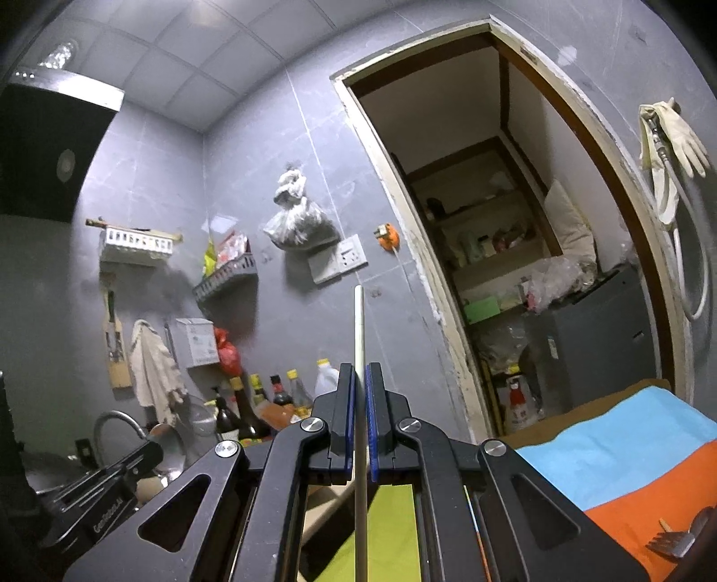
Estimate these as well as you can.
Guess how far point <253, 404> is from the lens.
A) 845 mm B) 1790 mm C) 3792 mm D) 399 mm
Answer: A
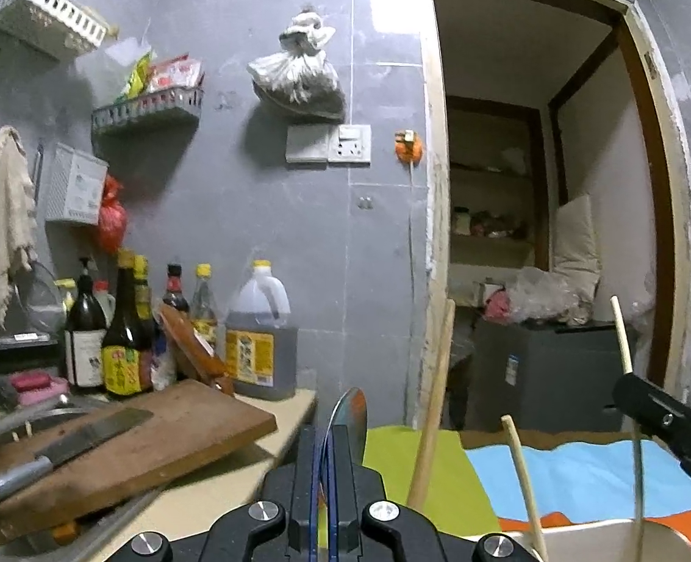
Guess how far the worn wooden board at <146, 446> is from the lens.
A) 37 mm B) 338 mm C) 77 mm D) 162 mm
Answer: B
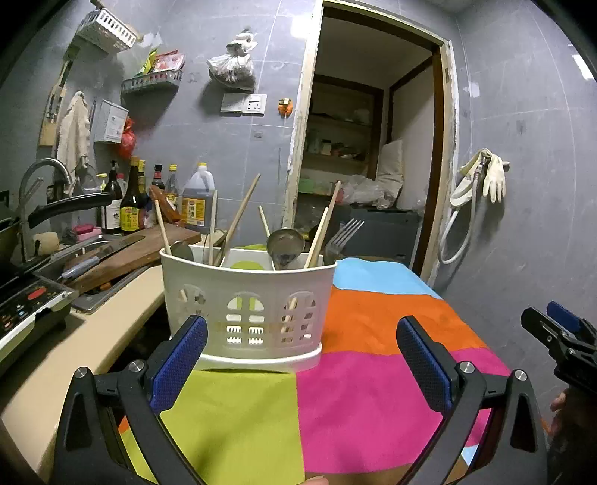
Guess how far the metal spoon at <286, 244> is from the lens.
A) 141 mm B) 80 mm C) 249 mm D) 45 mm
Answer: C
